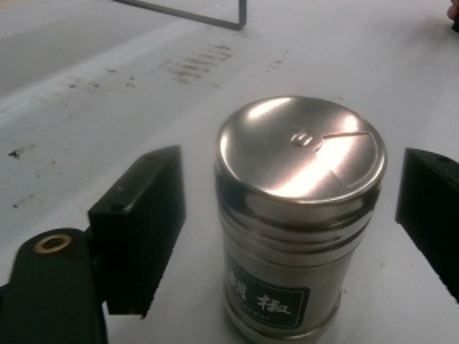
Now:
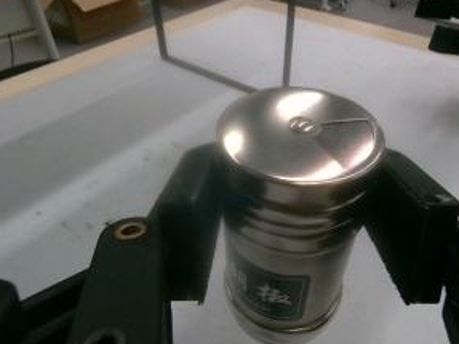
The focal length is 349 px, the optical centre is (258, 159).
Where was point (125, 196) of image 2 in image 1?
[41, 123]
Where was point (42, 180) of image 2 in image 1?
out of view
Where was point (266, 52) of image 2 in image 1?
out of view
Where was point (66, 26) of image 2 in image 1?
hidden
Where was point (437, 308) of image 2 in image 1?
hidden
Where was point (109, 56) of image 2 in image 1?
out of view
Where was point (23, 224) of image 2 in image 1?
out of view
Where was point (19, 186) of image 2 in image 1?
out of view
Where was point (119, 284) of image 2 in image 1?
on the gripper
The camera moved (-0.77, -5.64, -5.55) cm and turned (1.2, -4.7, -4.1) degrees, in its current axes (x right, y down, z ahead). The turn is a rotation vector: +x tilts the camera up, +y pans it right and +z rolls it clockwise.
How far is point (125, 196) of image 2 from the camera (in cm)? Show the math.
Same point in image 1: (41, 123)
Lens distortion: small
With the camera's turn undone = (41, 123) rotated by (-1.2, 4.7, 4.1) degrees = (82, 118)
Disparity in y = 118 - 196 = -78 px
Pixels from centre = 118 - 159 = -41 px
Depth = (focal length · move down - pixels from centre · move ahead) / disparity = (349 · (-5.64) - (-41) · (-5.55)) / (-78) = (-1968.36 - 227.55) / (-78) = -2195.91 / (-78) = 28.2 cm
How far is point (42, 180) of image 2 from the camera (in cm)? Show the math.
Same point in image 1: out of view, so can't triangulate
Estimated depth ≈ 29.2 cm
